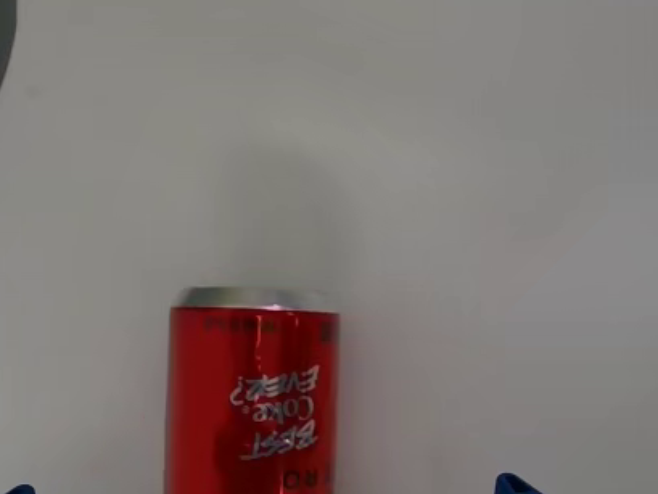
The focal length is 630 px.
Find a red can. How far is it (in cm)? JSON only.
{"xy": [250, 420], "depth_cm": 17.2}
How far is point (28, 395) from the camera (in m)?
0.255
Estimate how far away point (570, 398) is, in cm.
19.2
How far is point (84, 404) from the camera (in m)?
0.246
